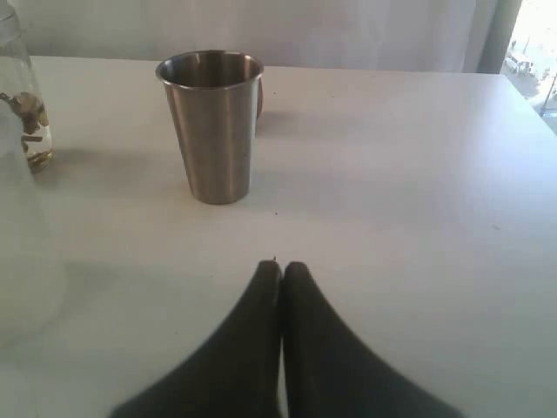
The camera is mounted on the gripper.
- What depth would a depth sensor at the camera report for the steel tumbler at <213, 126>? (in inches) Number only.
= 13.6
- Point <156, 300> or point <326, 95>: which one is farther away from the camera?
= point <326, 95>
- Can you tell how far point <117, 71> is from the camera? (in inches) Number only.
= 27.7
